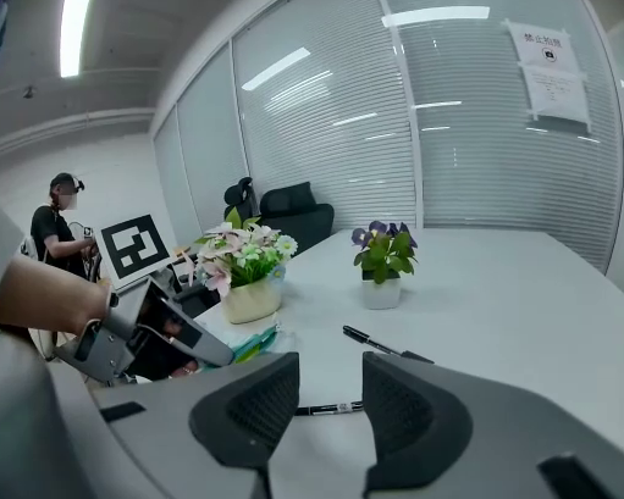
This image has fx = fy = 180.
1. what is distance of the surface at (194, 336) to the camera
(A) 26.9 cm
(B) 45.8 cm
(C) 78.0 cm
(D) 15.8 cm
D
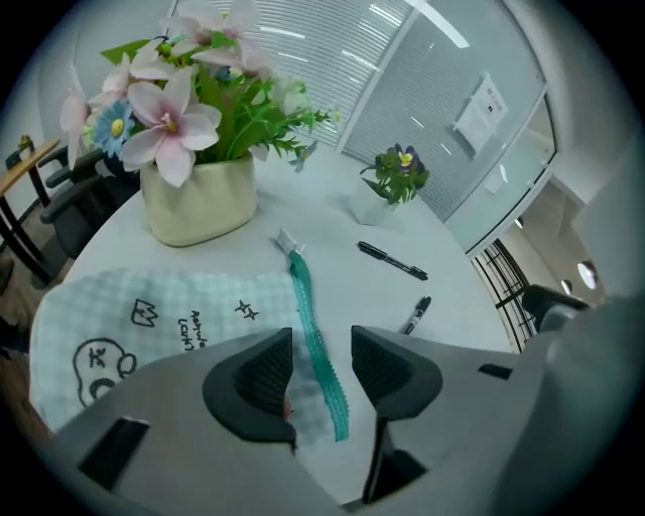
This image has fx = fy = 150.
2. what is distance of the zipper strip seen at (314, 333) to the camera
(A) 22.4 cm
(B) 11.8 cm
B
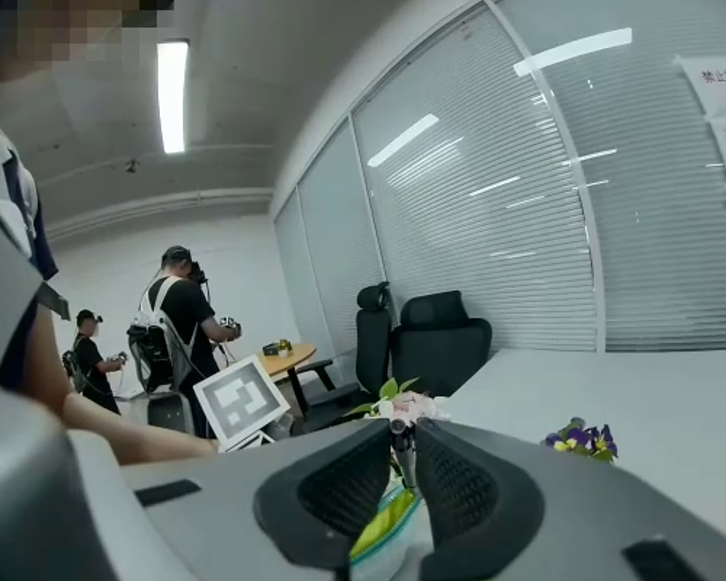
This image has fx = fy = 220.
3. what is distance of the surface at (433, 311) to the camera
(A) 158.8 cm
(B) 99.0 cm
B
